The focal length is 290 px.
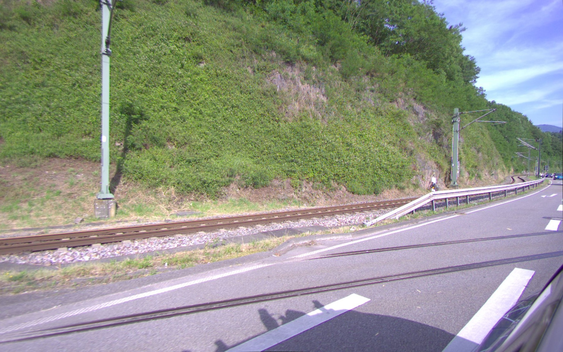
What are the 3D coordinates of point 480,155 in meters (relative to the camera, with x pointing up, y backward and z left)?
(2.23, -39.49, -27.54)

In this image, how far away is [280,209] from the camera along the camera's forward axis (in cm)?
1283

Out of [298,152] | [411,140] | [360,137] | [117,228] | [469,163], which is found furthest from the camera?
[469,163]

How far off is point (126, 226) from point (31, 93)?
10.9 m

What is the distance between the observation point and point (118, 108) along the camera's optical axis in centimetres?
1472

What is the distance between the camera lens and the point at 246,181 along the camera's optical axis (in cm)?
1412

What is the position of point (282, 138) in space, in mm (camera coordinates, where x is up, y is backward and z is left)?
(2180, -18992, -303)

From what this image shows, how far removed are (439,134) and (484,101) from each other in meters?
35.6

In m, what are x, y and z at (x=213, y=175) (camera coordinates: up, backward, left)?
(-0.15, -13.52, 2.98)

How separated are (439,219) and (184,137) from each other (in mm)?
12108

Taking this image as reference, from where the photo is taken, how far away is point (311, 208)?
12680 mm

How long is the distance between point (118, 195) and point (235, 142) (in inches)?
294

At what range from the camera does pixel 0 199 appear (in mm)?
9531

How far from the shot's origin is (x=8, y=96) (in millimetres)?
13661

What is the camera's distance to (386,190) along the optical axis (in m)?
20.5

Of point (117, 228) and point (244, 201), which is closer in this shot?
point (117, 228)

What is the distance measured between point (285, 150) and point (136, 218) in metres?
9.65

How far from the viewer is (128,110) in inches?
572

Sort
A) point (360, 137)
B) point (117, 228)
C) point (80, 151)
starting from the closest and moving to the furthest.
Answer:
1. point (117, 228)
2. point (80, 151)
3. point (360, 137)

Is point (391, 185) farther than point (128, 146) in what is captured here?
Yes

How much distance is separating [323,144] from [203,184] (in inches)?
370

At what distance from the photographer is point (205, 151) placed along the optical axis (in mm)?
15394

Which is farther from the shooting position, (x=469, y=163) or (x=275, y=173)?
(x=469, y=163)
